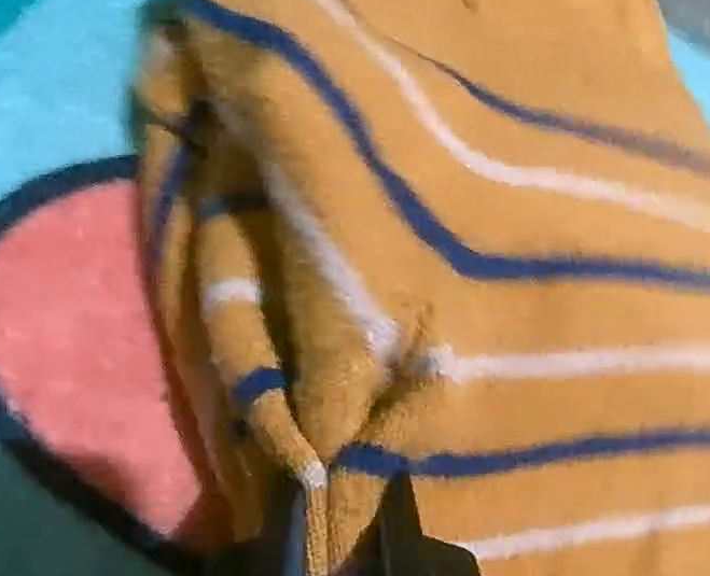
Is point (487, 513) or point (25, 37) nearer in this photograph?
point (487, 513)

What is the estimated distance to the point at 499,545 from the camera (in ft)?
0.435

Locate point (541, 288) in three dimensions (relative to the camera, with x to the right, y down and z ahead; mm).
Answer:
(43, 0, 148)

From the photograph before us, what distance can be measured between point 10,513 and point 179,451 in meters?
0.043

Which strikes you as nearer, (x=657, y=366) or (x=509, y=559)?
(x=509, y=559)

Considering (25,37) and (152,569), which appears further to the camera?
(25,37)

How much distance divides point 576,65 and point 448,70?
0.184ft

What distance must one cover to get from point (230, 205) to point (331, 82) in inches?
1.34

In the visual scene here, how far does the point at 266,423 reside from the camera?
0.118 metres

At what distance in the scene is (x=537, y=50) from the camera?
0.626ft

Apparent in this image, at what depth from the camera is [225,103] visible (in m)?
0.138

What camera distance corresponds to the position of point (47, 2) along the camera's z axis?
17.7 centimetres

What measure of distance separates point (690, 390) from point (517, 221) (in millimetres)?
68

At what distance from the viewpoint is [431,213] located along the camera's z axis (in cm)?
13.9

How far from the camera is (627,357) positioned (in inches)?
6.07

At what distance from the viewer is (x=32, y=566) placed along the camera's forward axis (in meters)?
0.125

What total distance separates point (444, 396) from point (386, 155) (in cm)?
5.1

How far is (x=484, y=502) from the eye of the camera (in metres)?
0.133

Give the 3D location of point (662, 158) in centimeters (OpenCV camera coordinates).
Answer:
(9.4, -4.0, 18.5)

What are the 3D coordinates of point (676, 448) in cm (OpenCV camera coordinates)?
(8.4, 4.1, 15.5)

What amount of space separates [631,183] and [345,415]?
0.111 metres
